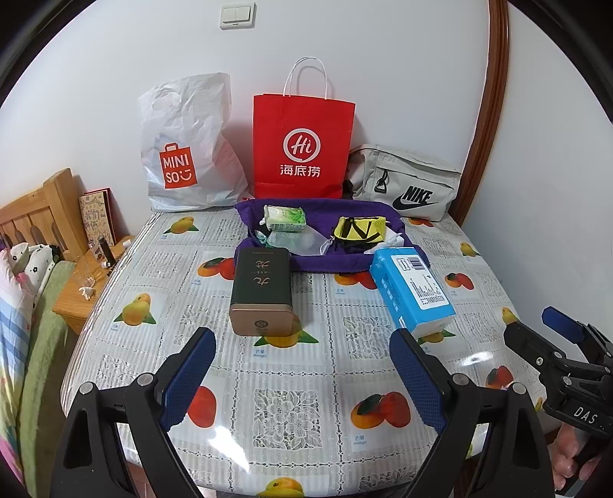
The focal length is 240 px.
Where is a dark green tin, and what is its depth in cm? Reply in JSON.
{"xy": [263, 289], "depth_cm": 29.9}
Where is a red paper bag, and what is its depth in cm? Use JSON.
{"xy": [303, 149], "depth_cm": 49.8}
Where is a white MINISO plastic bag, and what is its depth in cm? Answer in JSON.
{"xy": [188, 153], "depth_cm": 40.1}
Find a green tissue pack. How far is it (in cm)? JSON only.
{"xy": [286, 218], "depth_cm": 41.9}
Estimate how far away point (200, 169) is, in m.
0.432
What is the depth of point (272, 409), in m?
0.241
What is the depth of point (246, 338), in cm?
31.0
